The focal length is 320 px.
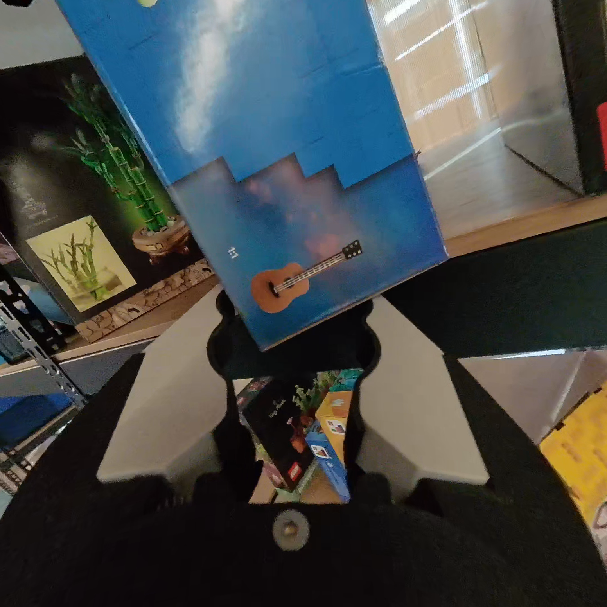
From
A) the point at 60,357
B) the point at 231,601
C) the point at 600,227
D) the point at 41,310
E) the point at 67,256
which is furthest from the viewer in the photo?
the point at 41,310

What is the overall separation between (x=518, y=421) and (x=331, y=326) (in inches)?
16.71

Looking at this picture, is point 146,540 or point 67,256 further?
point 67,256

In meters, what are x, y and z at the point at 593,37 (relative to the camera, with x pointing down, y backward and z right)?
(-0.074, -0.093, 0.080)

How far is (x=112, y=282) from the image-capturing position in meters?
0.346

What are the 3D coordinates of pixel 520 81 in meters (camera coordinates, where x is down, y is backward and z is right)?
(-0.122, -0.183, 0.119)

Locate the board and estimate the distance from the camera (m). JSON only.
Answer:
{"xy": [528, 225], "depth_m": 0.123}

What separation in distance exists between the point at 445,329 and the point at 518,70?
15.4 centimetres

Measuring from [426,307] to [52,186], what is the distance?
14.75 inches

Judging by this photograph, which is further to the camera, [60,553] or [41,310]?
[41,310]

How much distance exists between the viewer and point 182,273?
38.7 cm

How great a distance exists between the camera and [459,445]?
6.7 centimetres

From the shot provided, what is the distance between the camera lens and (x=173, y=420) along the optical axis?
6.9cm

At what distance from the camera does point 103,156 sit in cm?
34.0

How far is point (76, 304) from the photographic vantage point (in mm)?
328

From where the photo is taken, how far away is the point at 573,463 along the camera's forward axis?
1.050ft

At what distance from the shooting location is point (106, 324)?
0.344 m

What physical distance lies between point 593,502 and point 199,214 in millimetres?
448
